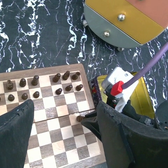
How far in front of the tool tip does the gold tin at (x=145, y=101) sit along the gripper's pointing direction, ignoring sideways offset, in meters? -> about 0.188 metres
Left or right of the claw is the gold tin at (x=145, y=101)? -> right
